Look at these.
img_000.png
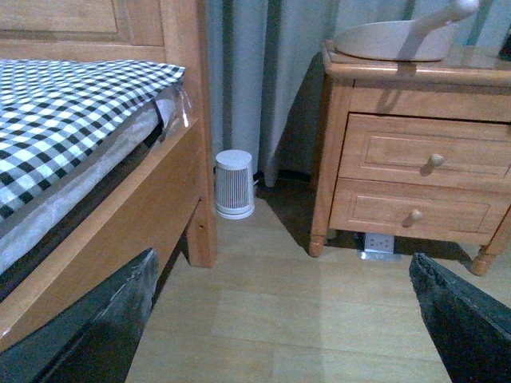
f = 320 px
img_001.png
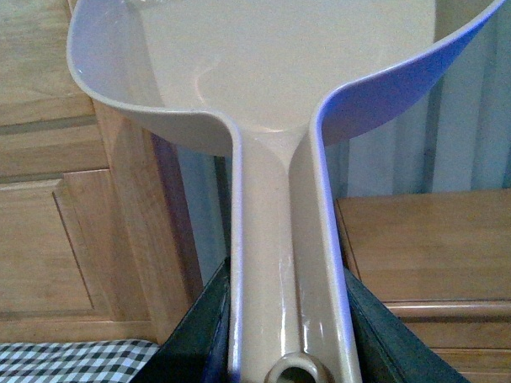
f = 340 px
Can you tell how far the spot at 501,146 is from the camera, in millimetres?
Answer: Approx. 802 mm.
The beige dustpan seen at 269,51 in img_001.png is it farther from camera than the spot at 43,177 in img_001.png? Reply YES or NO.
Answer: NO.
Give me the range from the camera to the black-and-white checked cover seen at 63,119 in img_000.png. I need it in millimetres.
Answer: Approx. 291 mm.
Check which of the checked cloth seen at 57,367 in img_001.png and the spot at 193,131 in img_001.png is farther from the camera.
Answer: The checked cloth seen at 57,367 in img_001.png.
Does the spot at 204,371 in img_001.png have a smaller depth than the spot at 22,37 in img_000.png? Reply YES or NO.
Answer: YES.
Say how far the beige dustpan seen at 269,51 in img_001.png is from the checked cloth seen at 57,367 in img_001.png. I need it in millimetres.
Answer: Approx. 473 mm.
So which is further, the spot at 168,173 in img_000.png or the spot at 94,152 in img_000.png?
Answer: The spot at 168,173 in img_000.png.
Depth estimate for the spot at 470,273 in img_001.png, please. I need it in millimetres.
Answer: Approx. 536 mm.
